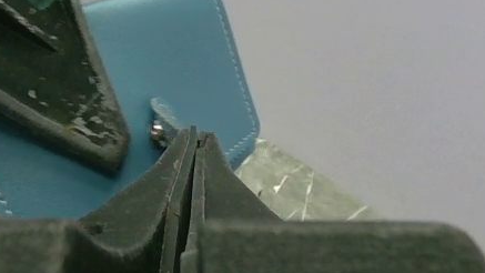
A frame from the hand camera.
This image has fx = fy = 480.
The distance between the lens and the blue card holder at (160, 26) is 16.3 centimeters.
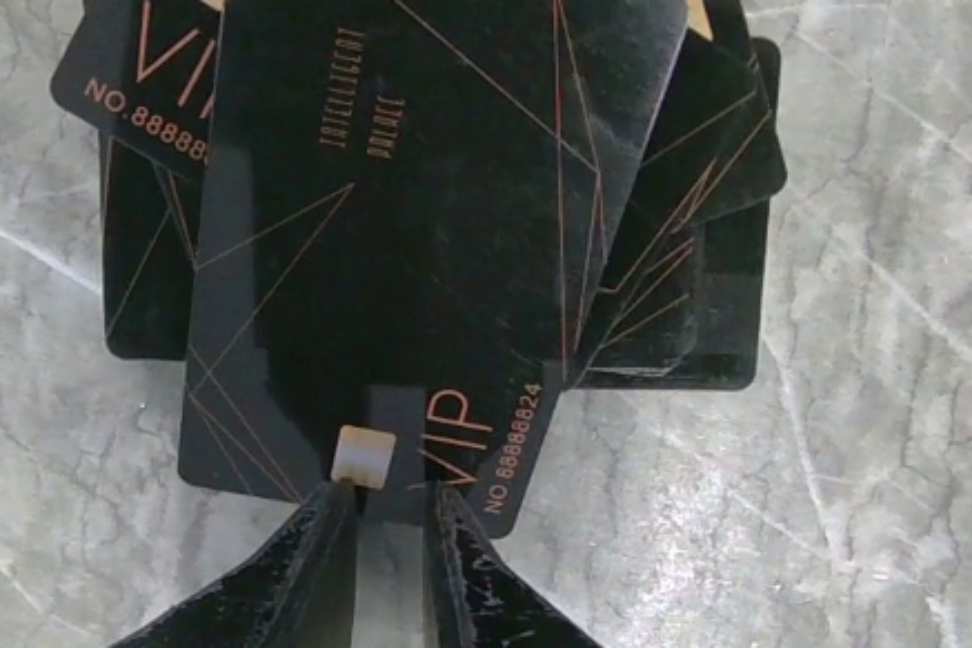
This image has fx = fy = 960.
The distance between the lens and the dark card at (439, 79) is 13.1 centimeters.
